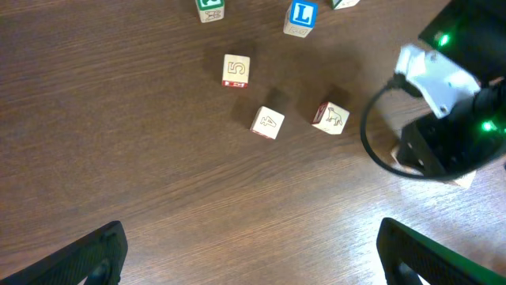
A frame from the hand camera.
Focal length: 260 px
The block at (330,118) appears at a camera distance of 12 inches.
